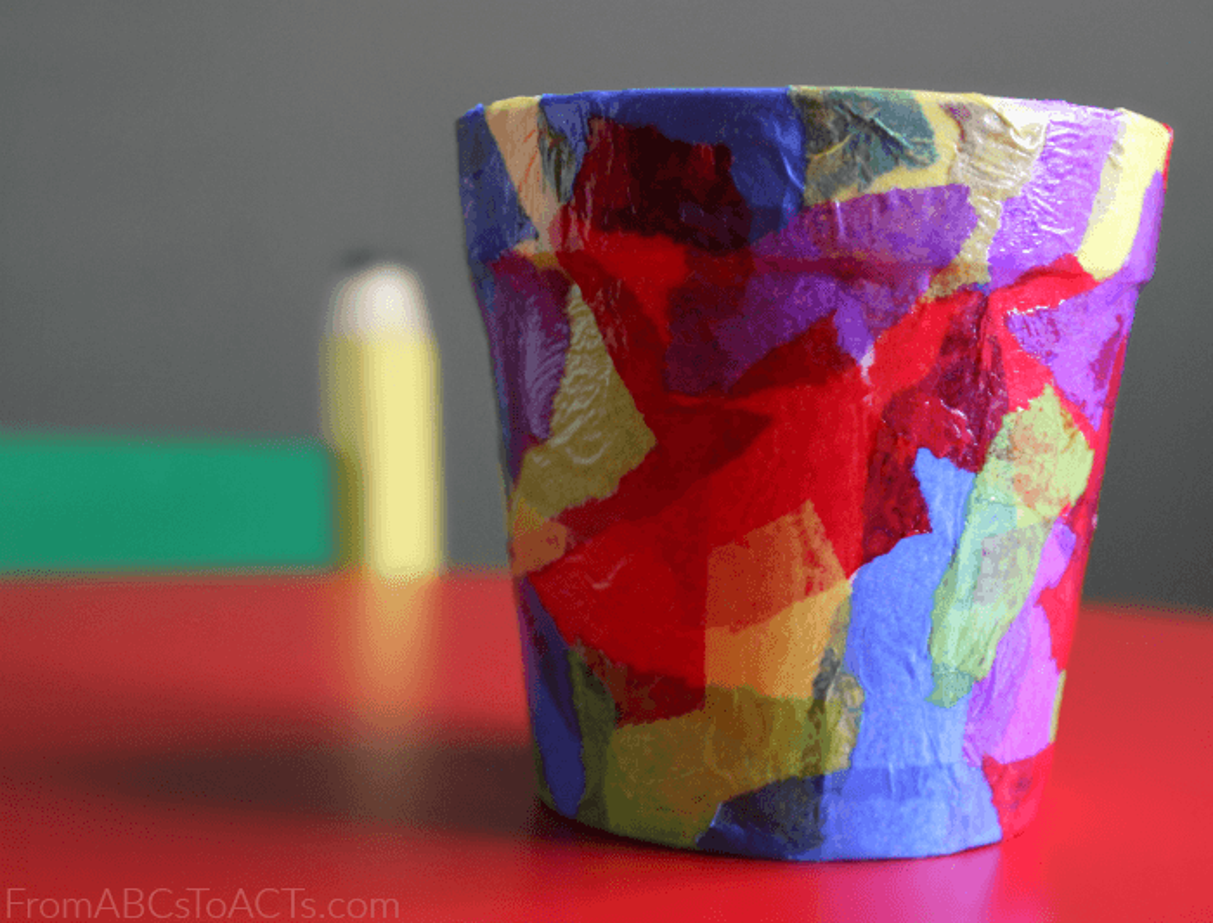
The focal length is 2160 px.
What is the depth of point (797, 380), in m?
0.26
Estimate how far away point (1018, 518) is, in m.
0.28
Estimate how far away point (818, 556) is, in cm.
26.7
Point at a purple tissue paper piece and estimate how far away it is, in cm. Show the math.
Position in the image: (832, 279)
Endpoints: (666, 376), (967, 200)
Size in pixels = sqrt((967 - 666)^2 + (376 - 200)^2) = 349 px
Real size ≈ 4.2 cm
Depth = focal length * real size / size in pixels = 2160 * 4.2 / 349 = 26.0 cm
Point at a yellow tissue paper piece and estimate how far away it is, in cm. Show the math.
Position in the image: (721, 759)
Endpoints: (603, 800), (860, 703)
Size in pixels = sqrt((860 - 603)^2 + (800 - 703)^2) = 275 px
Real size ≈ 3.5 cm
Depth = focal length * real size / size in pixels = 2160 * 3.5 / 275 = 27.5 cm
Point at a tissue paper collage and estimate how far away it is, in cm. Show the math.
Position in the image: (801, 445)
Endpoints: (780, 856), (822, 92)
Size in pixels = sqrt((822 - 780)^2 + (856 - 92)^2) = 765 px
Real size ≈ 9.6 cm
Depth = focal length * real size / size in pixels = 2160 * 9.6 / 765 = 27.1 cm
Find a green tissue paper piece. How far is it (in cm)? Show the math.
Position in the image: (1004, 539)
Endpoints: (938, 702), (1059, 400)
Size in pixels = sqrt((1059 - 938)^2 + (702 - 400)^2) = 325 px
Real size ≈ 4.1 cm
Depth = focal length * real size / size in pixels = 2160 * 4.1 / 325 = 27.2 cm
